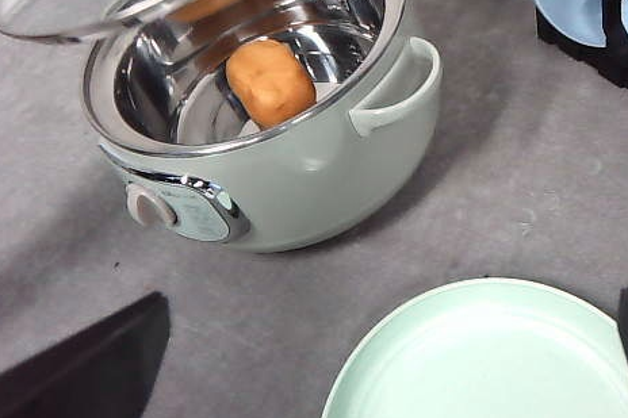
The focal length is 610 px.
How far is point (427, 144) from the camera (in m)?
0.449
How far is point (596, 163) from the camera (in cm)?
45.2
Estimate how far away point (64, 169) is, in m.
0.584
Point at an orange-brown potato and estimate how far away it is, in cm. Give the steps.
Position in the image: (275, 89)
Opposite edges: (240, 100), (298, 61)
Span in pixels = √((298 - 240)² + (100 - 61)²) = 70 px
Actual span ≈ 5.2 cm
Distance from the camera = focal length × actual span / span in pixels = 610 × 5.2 / 70 = 45.3 cm
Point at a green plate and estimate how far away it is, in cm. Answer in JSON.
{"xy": [491, 384], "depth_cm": 36.4}
